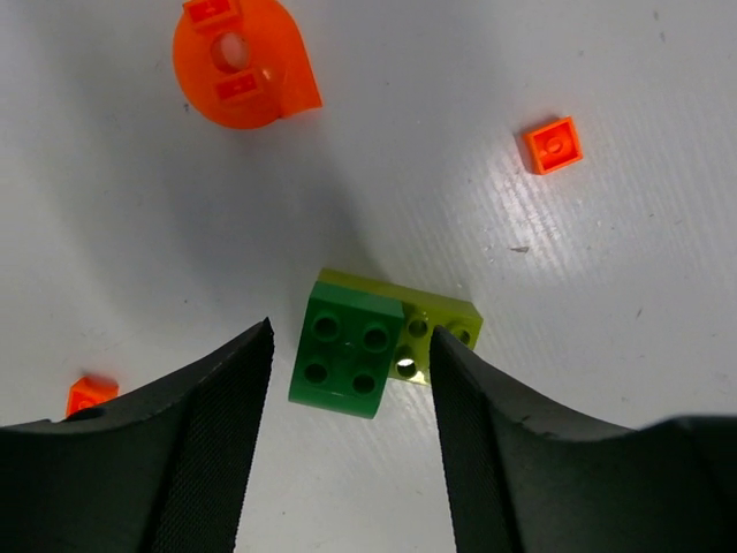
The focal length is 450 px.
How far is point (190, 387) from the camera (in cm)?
9.1
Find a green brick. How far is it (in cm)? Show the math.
Location: (351, 328)
Edge pixels: (334, 410), (360, 292)
Span in the image = sqrt((360 - 334)**2 + (410 - 292)**2) = 121 px
True span ~ 4.1 cm
Depth = focal length * true span / span in the image = 450 * 4.1 / 121 = 15.2 cm
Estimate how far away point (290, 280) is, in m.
0.180
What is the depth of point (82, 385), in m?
0.190
